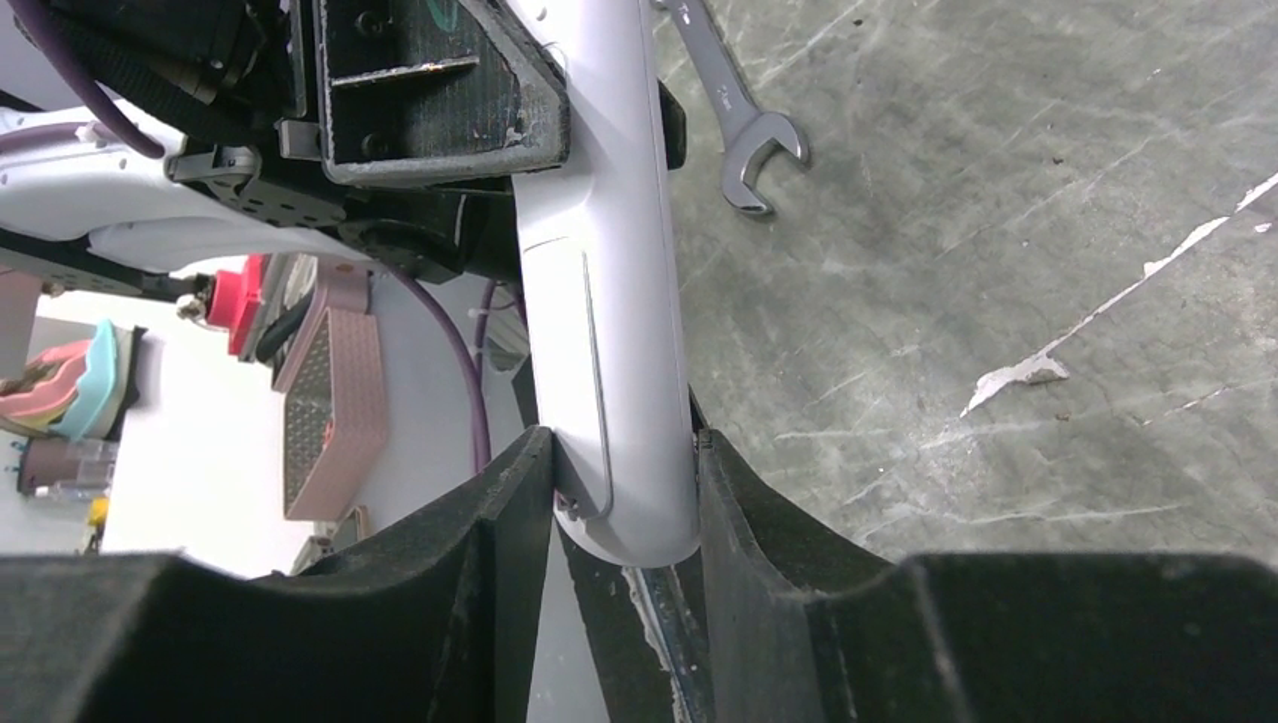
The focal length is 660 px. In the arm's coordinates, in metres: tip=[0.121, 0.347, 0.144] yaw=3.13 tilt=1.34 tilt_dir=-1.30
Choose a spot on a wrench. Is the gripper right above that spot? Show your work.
Wrench: at (757, 128)
Going straight down, the gripper lands at: (921, 491)
Offset right in the picture ≈ -0.051 m
Offset up in the picture ≈ 0.177 m
Picture right, in the arm's axes = (cos(yaw), sin(yaw)) = (cos(3.13), sin(3.13)) = (-1.000, 0.012)
Picture up, in the arm's axes = (-sin(yaw), cos(yaw)) = (-0.012, -1.000)
Move = offset right × picture right + offset up × picture up = -0.051 × (-1.000, 0.012) + 0.177 × (-0.012, -1.000) = (0.049, -0.178) m
Target = tip + move = (0.121, 0.347) + (0.049, -0.178) = (0.170, 0.169) m
Length of the move = √(0.049² + (-0.178)²) = 0.185 m
Lined up (within 0.02 m)? 0.185 ≥ 0.02, so no
